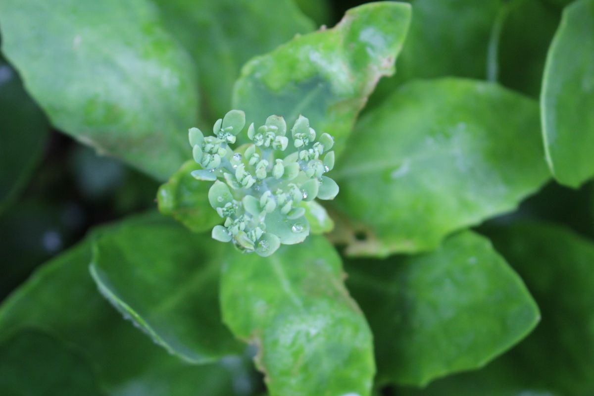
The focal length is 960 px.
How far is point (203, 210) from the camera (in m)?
0.251
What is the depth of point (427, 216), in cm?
27.3
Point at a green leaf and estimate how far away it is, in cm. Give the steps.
Position in the image: (437, 164)
Opposite edges: (342, 212), (537, 112)
Apparent span = √((537 - 342)² + (212 - 112)²) = 219 px
True span ≈ 6.3 cm
Distance = focal length × true span / apparent span = 960 × 6.3 / 219 = 27.6 cm
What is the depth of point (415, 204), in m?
0.275
